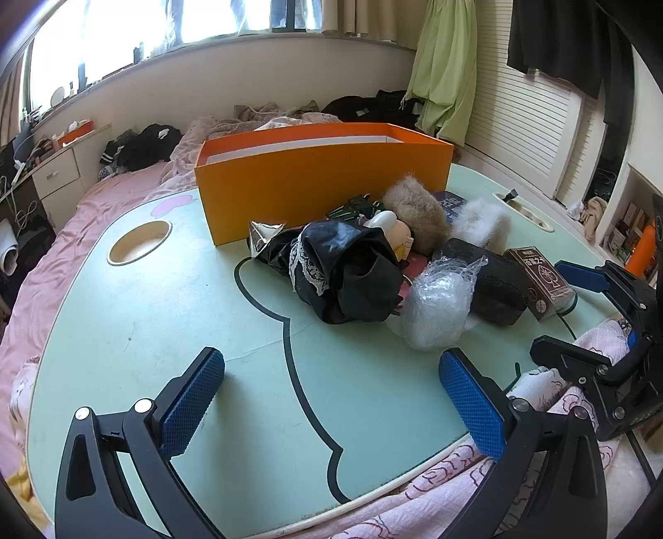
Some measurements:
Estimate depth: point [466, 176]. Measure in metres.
0.348 metres
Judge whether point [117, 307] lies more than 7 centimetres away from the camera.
yes
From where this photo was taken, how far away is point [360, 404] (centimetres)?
10.3 centimetres
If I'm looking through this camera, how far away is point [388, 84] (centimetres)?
116.4 centimetres
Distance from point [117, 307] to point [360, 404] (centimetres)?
17.7 centimetres
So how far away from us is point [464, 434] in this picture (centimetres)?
8.7 centimetres
